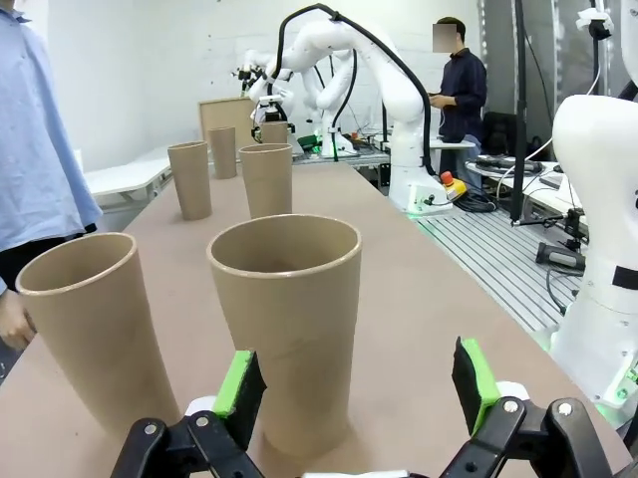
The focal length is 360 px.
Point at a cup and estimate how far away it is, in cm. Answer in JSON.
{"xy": [285, 318], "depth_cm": 17.1}
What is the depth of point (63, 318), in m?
0.160
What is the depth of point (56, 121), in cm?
61.7
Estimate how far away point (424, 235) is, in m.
0.606
